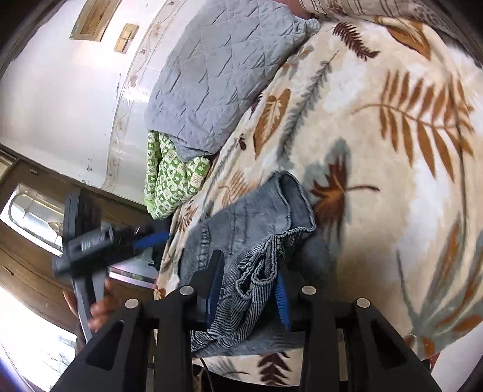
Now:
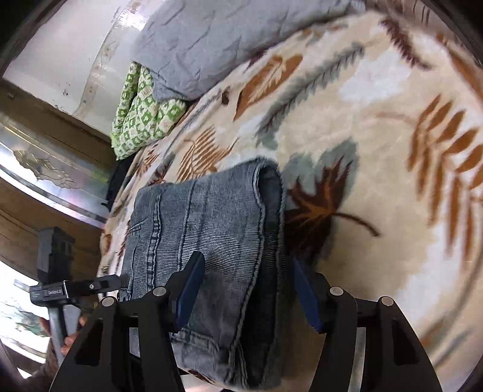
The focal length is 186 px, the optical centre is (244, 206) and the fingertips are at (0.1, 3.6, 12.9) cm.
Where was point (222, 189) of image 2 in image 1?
[255, 201]
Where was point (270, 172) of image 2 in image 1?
[286, 178]
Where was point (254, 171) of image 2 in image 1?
[275, 182]
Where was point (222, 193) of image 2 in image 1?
[255, 203]
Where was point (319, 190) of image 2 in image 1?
[330, 181]
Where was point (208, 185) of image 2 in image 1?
[244, 201]
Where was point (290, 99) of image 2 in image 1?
[292, 128]
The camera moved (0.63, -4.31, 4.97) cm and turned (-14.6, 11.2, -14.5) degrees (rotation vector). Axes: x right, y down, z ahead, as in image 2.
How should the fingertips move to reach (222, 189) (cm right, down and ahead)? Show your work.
Same point in image 1: (255, 201)
Lens distortion: small
With the camera's turn undone = (255, 201) rotated by (14.6, -11.2, 14.5) degrees = (226, 151)
Parallax in y = 151 − 189 = -38 px
Pixels from centre = 151 − 206 = -55 px
Depth = (focal length × move down − pixels from centre × move ahead) / parallax = (186 × (-4.31) − (-55) × 4.97) / (-38) = (-801.66 − (-273.35)) / (-38) = -528.31 / (-38) = 13.9 cm
Right of the camera = (x − centre x) × depth / focal length = (222 − 244) × 13.9 / 186 = -1.6 cm
Down from the camera = (y − centre y) × depth / focal length = (189 − 206) × 13.9 / 186 = -1.3 cm
Offset = (right, down, depth) − fingertips = (-1.6, -1.3, 13.9) − (0.1, 3.6, 12.9) = (-1.7, -4.9, 1.0) cm
Between the fingers? no
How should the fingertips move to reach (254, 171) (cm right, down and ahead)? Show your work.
Same point in image 1: (275, 182)
Lens distortion: small
With the camera's turn undone = (275, 182) rotated by (14.6, -11.2, 14.5) degrees = (251, 137)
Parallax in y = 137 − 171 = -34 px
Pixels from centre = 137 − 206 = -69 px
Depth = (focal length × move down − pixels from centre × move ahead) / parallax = (186 × (-4.31) − (-69) × 4.97) / (-34) = (-801.66 − (-342.93)) / (-34) = -458.73 / (-34) = 13.5 cm
Right of the camera = (x − centre x) × depth / focal length = (254 − 244) × 13.5 / 186 = 0.7 cm
Down from the camera = (y − centre y) × depth / focal length = (171 − 206) × 13.5 / 186 = -2.5 cm
Offset = (right, down, depth) − fingertips = (0.7, -2.5, 13.5) − (0.1, 3.6, 12.9) = (0.6, -6.1, 0.6) cm
Between the fingers? no
